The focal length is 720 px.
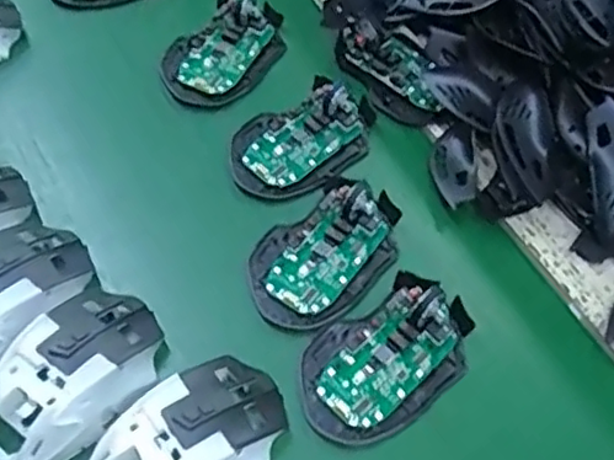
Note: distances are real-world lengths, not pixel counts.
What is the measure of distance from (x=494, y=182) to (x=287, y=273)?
154 millimetres

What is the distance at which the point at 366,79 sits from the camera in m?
0.56

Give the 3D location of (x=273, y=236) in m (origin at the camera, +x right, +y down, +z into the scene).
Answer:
(-0.022, 0.005, 0.475)

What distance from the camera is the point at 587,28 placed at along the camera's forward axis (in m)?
0.51

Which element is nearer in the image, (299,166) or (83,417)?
(83,417)

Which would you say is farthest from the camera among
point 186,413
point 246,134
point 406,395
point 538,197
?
point 246,134

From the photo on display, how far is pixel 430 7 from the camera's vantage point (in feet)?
1.83

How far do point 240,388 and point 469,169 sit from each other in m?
0.22

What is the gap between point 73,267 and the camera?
441 millimetres

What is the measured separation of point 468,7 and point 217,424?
35.8 cm

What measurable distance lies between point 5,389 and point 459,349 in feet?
0.84

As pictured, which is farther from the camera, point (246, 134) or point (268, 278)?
point (246, 134)

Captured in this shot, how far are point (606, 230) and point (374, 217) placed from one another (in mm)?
154

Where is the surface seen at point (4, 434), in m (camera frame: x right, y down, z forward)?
(-0.165, 0.112, 0.397)

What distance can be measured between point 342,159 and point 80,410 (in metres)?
0.24

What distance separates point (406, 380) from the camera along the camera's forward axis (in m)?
0.42

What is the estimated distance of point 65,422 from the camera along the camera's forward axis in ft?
1.23

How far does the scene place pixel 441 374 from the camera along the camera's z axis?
0.42 m

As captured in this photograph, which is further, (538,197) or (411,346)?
(538,197)

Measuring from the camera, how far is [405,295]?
17.36 inches

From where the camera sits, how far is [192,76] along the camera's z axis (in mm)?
547

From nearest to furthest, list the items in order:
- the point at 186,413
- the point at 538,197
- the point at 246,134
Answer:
the point at 186,413 < the point at 538,197 < the point at 246,134

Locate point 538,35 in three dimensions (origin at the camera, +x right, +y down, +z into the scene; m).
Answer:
(0.164, -0.138, 0.512)
